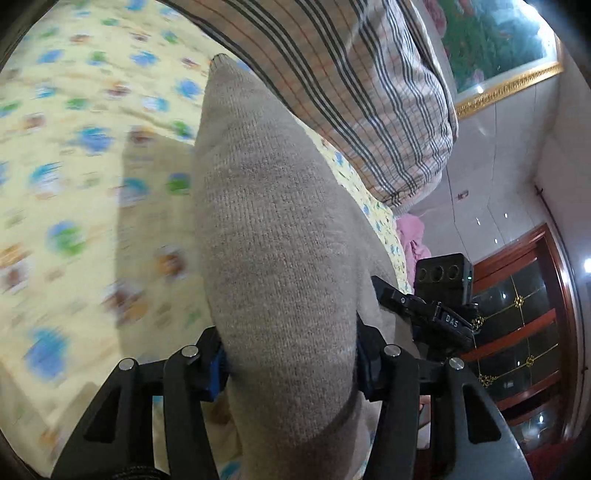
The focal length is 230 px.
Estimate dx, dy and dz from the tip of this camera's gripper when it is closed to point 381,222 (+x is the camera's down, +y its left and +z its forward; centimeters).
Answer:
(-11.4, -28.7, 54.3)

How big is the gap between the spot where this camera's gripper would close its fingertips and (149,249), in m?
0.112

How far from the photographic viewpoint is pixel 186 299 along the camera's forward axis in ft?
0.516

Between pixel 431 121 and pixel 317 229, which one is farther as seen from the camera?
pixel 431 121

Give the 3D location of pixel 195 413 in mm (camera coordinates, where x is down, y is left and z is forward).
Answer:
(47, 27, 48)

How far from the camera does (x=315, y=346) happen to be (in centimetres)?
7.7

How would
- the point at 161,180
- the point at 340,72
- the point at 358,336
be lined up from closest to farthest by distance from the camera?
the point at 358,336
the point at 161,180
the point at 340,72

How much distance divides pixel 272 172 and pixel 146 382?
10.3 centimetres

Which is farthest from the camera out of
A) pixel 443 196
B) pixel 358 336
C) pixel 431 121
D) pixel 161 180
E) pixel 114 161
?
pixel 443 196

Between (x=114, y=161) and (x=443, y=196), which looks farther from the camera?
(x=443, y=196)

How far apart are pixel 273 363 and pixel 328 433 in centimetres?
4.2

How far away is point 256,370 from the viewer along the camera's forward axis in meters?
0.077

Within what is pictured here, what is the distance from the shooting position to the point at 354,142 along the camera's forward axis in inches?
21.01

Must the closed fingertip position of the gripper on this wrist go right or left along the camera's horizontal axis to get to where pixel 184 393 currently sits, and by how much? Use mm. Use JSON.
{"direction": "left", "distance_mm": 32}

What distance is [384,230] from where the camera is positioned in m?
0.655

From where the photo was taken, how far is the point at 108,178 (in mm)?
129

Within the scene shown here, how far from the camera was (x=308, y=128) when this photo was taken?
17.82 inches

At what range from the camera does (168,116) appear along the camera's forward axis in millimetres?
192

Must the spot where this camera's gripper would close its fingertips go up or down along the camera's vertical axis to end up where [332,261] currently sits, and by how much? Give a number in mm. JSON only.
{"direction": "up", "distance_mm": 29}

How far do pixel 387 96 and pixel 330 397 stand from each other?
1.921 ft

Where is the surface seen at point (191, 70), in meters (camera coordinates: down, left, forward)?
(-0.242, 0.135, 0.218)

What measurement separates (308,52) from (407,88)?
29.4 cm

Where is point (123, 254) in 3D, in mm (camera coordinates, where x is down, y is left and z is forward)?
(5, 118, 130)

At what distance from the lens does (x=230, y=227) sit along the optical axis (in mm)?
90

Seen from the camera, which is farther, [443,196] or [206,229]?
[443,196]

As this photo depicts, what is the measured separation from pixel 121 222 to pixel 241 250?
0.389 feet
